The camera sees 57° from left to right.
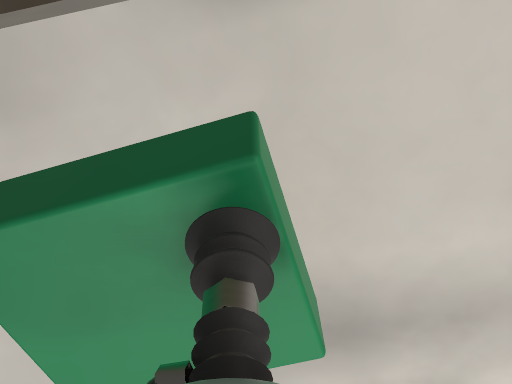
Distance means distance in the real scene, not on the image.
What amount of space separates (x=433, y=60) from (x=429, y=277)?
18.1 cm

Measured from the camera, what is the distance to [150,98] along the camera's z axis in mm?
280

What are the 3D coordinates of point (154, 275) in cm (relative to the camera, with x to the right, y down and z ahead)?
(-2.8, 2.3, 12.8)

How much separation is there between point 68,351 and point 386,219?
24.9 centimetres

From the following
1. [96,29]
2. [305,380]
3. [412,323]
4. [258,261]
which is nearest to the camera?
[258,261]

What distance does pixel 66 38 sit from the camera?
10.19 inches

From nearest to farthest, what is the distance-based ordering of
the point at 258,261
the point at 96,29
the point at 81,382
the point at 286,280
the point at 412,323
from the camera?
the point at 258,261 → the point at 286,280 → the point at 81,382 → the point at 96,29 → the point at 412,323

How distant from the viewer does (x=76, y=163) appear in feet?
0.434

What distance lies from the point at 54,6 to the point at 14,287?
0.212 m

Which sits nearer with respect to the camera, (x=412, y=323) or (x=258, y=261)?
(x=258, y=261)

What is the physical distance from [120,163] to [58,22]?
17.1 centimetres

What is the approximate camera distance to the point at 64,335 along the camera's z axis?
14.0 cm

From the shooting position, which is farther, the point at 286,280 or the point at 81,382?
the point at 81,382

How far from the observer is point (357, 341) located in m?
0.417

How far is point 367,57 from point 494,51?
0.242 feet

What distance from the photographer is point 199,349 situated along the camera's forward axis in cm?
9.1

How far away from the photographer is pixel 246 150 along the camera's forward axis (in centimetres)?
11.0

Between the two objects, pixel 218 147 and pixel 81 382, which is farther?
pixel 81 382

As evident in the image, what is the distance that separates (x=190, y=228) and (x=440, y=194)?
25.6cm

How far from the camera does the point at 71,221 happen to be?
0.116m

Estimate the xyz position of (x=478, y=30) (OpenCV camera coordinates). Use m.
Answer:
(0.126, -0.091, 0.264)

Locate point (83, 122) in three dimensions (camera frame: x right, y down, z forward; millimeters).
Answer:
(-106, -43, 288)

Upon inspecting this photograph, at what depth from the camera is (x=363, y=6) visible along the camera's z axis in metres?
0.254
